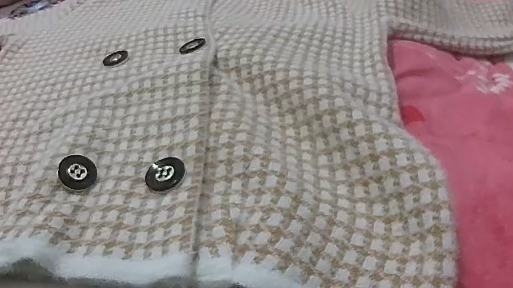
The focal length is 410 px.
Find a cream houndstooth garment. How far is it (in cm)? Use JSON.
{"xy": [306, 209], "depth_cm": 23.3}
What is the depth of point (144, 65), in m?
0.352
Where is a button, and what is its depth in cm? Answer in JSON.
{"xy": [165, 173], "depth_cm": 25.4}
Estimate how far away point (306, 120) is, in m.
0.297
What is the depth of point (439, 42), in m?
0.440
